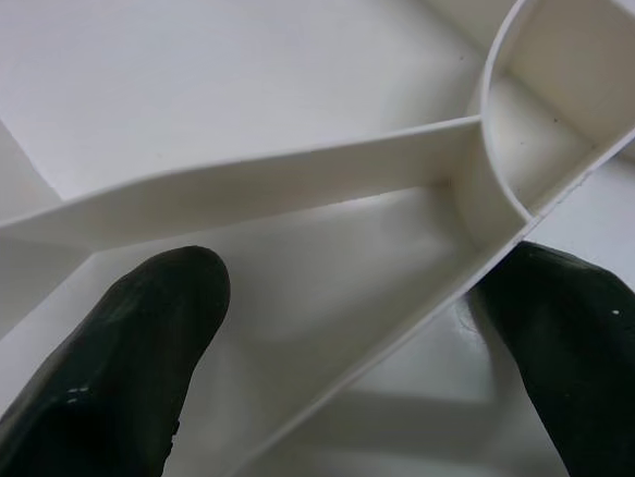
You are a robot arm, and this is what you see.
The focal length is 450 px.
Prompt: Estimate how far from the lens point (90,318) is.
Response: 67 mm

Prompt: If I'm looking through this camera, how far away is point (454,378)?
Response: 96 mm

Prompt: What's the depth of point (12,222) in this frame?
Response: 91 mm

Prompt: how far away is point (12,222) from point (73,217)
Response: 11 mm

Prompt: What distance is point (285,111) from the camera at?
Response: 123 mm

